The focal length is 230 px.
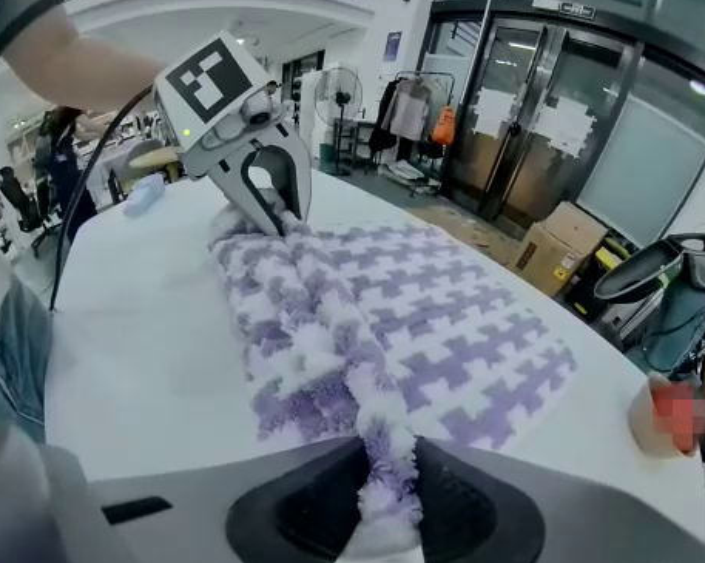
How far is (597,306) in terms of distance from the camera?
4.483ft

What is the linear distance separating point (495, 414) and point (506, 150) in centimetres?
329.5

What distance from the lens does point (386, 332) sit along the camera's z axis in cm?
20.8

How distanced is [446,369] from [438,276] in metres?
0.139

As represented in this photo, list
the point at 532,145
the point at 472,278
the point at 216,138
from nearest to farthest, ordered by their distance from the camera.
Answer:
the point at 216,138, the point at 472,278, the point at 532,145

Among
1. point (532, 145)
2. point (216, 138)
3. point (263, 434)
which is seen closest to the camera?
point (263, 434)

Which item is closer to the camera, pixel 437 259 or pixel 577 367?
pixel 577 367

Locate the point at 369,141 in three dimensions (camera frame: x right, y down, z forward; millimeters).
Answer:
(216, -2291, 3626)

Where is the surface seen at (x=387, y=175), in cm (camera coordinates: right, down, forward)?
(53.4, -174.1, 369.8)

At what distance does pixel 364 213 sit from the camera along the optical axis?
431 millimetres

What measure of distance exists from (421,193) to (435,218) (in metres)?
0.887

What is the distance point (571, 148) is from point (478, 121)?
124.3 centimetres

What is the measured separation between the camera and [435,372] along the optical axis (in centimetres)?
17.7

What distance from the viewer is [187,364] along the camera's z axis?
170 millimetres

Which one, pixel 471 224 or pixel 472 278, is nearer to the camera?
pixel 472 278

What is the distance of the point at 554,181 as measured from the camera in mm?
1963

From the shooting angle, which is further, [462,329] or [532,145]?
[532,145]

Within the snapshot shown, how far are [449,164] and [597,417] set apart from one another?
3705 mm

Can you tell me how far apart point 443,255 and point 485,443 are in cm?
26.3

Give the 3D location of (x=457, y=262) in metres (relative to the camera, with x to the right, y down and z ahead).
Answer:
(0.152, -0.031, 0.323)

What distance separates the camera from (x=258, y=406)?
0.146 metres

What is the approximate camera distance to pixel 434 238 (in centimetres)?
37.5

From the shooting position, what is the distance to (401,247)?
1.088ft
